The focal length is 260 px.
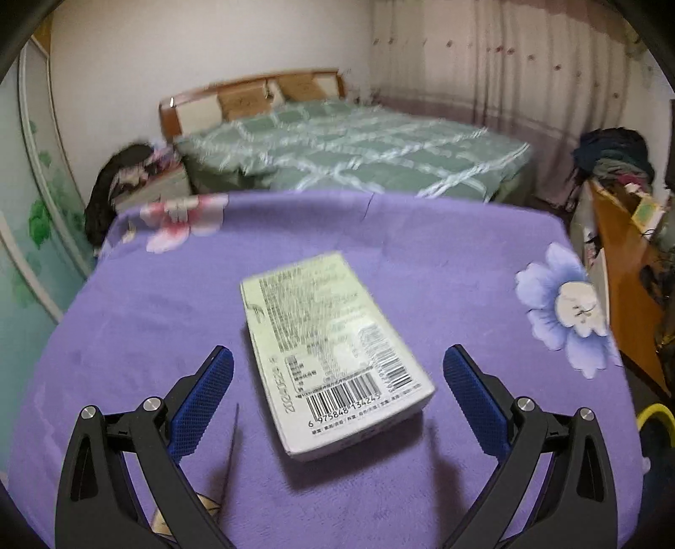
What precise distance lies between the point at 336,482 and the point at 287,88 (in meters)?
2.575

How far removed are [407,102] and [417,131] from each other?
5.442ft

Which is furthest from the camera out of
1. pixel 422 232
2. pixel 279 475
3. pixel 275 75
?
pixel 275 75

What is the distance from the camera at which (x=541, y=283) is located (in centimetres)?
17.5

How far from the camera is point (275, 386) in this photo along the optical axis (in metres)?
0.111

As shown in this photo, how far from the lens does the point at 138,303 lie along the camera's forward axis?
197 millimetres

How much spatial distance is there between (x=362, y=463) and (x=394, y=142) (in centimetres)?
129.1

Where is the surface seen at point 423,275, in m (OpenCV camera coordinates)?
(0.070, -0.002, 0.198)

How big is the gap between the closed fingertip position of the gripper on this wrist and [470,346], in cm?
9.1

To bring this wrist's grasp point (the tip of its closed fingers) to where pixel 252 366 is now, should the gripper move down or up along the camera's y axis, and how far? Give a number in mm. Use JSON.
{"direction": "down", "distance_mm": 21}

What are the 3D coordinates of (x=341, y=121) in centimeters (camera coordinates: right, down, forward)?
(4.4, -111.8, 161.2)

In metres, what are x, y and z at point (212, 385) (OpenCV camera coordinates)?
(-0.047, 0.042, 0.087)

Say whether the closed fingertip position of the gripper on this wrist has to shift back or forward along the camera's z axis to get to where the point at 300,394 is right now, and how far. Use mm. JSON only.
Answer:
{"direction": "back", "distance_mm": 22}

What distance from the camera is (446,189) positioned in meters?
0.664

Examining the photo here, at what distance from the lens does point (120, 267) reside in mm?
243

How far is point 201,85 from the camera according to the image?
1.486 meters

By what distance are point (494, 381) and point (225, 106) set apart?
90.47 inches

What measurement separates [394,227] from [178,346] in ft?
0.686

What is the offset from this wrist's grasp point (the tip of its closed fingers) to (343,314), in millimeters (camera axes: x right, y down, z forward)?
(5, -15, 9)

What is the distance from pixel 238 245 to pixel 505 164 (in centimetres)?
119.4

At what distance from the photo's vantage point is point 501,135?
4.720 ft

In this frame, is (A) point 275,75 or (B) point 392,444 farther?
(A) point 275,75

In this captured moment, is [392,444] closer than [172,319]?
Yes

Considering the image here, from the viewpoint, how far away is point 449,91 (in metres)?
2.033

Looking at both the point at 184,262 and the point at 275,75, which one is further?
the point at 275,75

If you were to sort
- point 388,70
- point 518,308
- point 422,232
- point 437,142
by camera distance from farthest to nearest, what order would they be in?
1. point 388,70
2. point 437,142
3. point 422,232
4. point 518,308

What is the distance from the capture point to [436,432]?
11.4 cm
